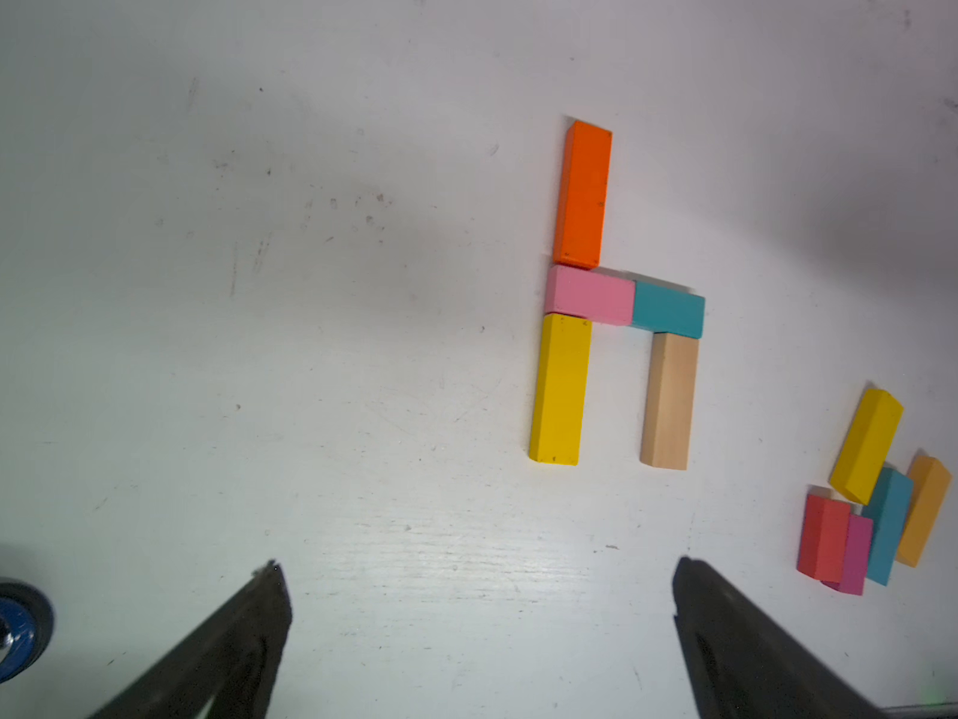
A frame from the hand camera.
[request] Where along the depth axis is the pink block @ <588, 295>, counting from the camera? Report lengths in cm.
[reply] Around 26.2 cm.
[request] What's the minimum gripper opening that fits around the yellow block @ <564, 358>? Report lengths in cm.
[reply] Around 3.2 cm.
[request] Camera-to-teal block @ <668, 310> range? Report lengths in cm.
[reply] Around 28.0 cm.
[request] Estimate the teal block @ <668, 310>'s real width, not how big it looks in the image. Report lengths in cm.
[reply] Around 2.9 cm.
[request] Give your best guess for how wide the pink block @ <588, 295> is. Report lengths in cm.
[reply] Around 2.9 cm.
